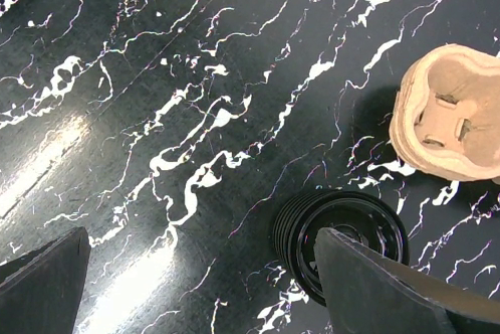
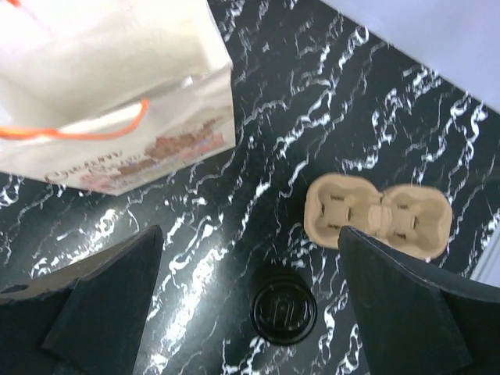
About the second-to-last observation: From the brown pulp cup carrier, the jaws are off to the left as seen in the photo.
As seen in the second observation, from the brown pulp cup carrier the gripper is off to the left.
